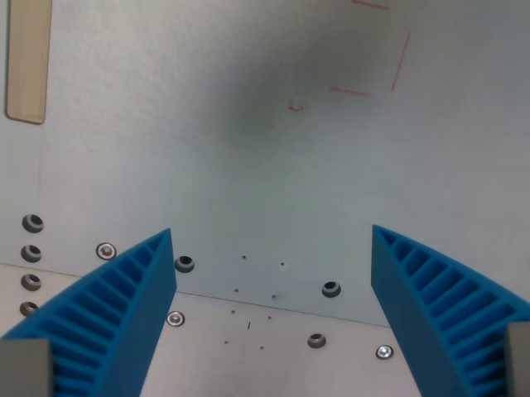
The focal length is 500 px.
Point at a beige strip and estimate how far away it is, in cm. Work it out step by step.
Location: (27, 58)
Endpoints: (6, 60), (48, 62)
Size in the image = sqrt((48 - 6)**2 + (62 - 60)**2) = 42 px
Actual size ~ 3.4 cm
Depth = focal length * actual size / size in the image = 500 * 3.4 / 42 = 40.5 cm
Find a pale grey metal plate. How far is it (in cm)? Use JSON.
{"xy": [248, 124], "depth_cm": 43.9}
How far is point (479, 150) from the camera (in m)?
0.457
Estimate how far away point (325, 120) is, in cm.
43.9
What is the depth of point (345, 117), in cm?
43.8
